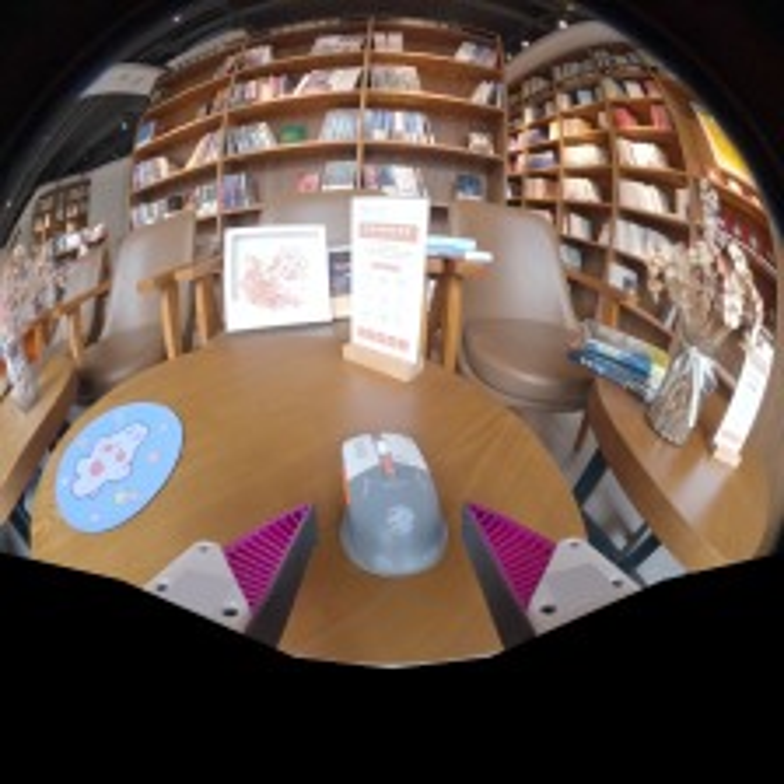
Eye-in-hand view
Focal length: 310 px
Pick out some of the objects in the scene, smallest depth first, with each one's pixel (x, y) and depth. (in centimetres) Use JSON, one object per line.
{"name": "gray computer mouse", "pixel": [393, 523], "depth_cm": 16.9}
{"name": "white sign with wooden base", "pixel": [390, 236], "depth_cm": 31.4}
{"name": "book", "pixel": [649, 362], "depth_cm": 39.3}
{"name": "book", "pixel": [589, 362], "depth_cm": 43.7}
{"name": "white framed picture", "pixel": [278, 274], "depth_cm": 74.0}
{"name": "book", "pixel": [337, 257], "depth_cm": 83.2}
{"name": "brown leather chair", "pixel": [295, 208], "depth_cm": 83.2}
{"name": "brown leather chair", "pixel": [519, 323], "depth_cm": 91.2}
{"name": "book", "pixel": [306, 180], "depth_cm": 156.8}
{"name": "book", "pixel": [467, 187], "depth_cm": 157.2}
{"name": "book", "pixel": [617, 274], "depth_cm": 165.2}

